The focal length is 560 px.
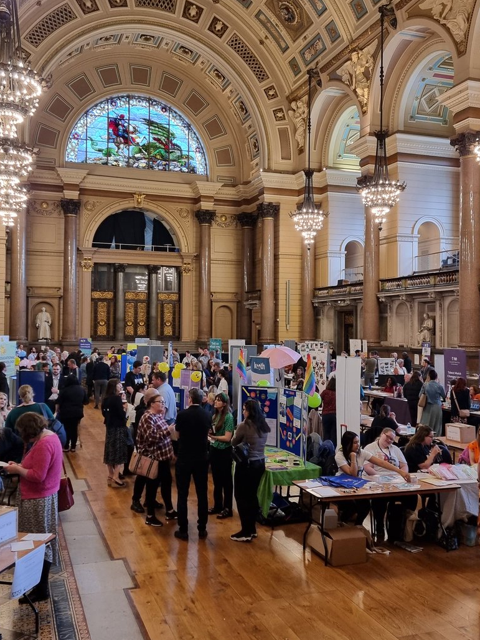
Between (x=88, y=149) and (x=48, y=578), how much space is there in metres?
22.6

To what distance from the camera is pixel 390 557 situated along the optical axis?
5355mm

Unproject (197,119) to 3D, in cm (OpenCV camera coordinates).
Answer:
(-200, -931, 2570)

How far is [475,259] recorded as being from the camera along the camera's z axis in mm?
13821

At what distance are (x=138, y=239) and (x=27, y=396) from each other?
804 inches

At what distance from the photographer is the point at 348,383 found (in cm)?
790

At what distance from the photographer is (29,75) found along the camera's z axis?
8.19 meters

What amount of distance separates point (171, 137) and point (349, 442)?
22.6 metres

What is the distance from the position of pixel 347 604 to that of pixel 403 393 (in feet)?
21.7

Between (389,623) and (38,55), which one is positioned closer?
(389,623)

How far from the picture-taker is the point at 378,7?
1616cm

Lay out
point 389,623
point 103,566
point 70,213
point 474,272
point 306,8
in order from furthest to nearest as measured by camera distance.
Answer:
1. point 70,213
2. point 306,8
3. point 474,272
4. point 103,566
5. point 389,623

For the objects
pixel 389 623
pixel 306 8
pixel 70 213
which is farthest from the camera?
pixel 70 213

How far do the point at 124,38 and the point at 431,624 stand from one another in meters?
24.1

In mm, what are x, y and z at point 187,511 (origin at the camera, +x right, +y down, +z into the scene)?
(-547, 1975, 5841)

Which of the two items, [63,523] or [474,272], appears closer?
[63,523]

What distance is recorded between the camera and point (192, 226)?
25904 millimetres

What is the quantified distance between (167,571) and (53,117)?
22.5 m

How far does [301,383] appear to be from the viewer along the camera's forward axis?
1112cm

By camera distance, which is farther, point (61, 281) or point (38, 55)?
point (61, 281)

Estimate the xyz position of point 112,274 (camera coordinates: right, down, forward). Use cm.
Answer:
(-568, -203, 2491)

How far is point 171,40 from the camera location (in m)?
22.6

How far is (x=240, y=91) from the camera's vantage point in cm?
2320
